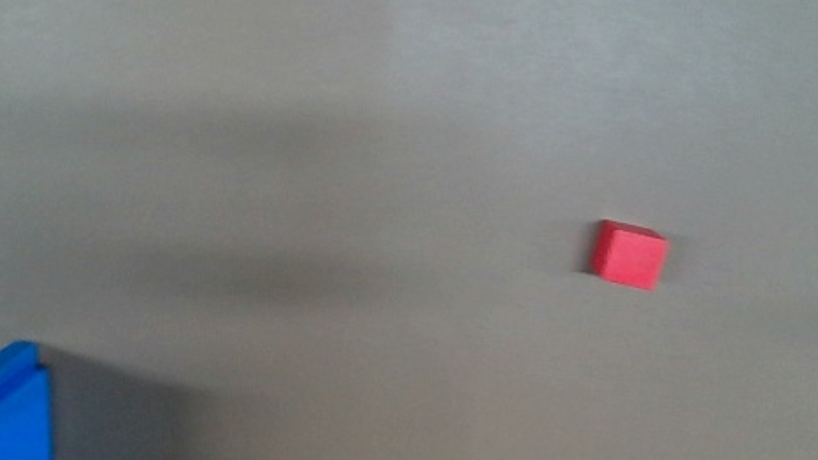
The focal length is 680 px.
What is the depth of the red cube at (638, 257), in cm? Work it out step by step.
Physical span: about 4.5 cm
Endpoints: (596, 247), (664, 264)
Apparent span = sqrt((664 - 596)^2 + (264 - 247)^2) = 70 px
Distance from the camera = focal length * physical span / apparent span = 680 * 4.5 / 70 = 43.7 cm
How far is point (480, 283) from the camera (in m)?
0.48
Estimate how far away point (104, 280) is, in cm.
49.4
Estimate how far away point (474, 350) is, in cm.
49.6
